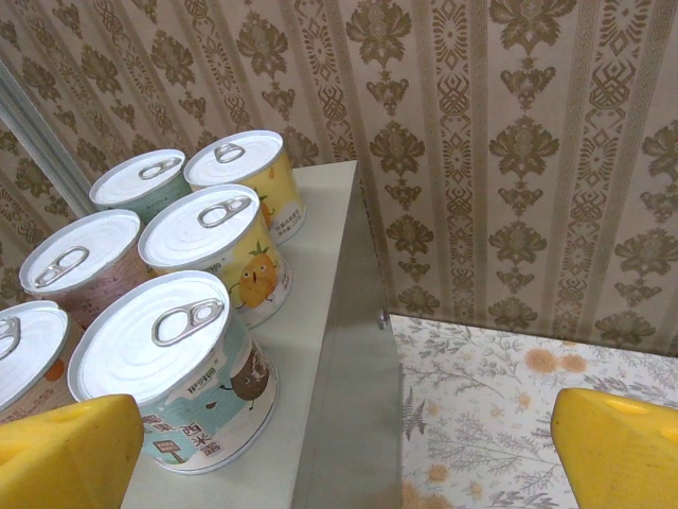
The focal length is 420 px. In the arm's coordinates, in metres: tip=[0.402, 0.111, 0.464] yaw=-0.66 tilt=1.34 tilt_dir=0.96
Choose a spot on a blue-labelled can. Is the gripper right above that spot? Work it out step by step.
Blue-labelled can: at (173, 347)
Where the gripper would land: (377, 484)
Gap right in the image ≈ -0.083 m
Gap up in the image ≈ 0.062 m
Image right, in the arm's axes = (cos(yaw), sin(yaw)) = (cos(-0.66), sin(-0.66)) = (0.790, -0.613)
Image up, in the arm's axes = (-sin(yaw), cos(yaw)) = (0.613, 0.790)
Move = gap right · image right + gap up · image up = -0.083 · (0.790, -0.613) + 0.062 · (0.613, 0.790) = (-0.028, 0.100) m
New position = tip + move = (0.402, 0.111) + (-0.028, 0.100) = (0.374, 0.211) m
Distance to move = √((-0.028)² + 0.100²) = 0.104 m
Lined up (within 0.02 m)? 0.104 ≥ 0.02, so no
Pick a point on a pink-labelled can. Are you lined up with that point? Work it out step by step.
Pink-labelled can: at (88, 264)
Where the gripper would land: (377, 484)
Gap right in the image ≈ -0.159 m
Gap up in the image ≈ 0.135 m
Image right, in the arm's axes = (cos(yaw), sin(yaw)) = (cos(-0.66), sin(-0.66)) = (0.790, -0.613)
Image up, in the arm's axes = (-sin(yaw), cos(yaw)) = (0.613, 0.790)
Move = gap right · image right + gap up · image up = -0.159 · (0.790, -0.613) + 0.135 · (0.613, 0.790) = (-0.043, 0.204) m
New position = tip + move = (0.402, 0.111) + (-0.043, 0.204) = (0.359, 0.315) m
Distance to move = √((-0.043)² + 0.204²) = 0.208 m
Lined up (within 0.02 m)? 0.208 ≥ 0.02, so no
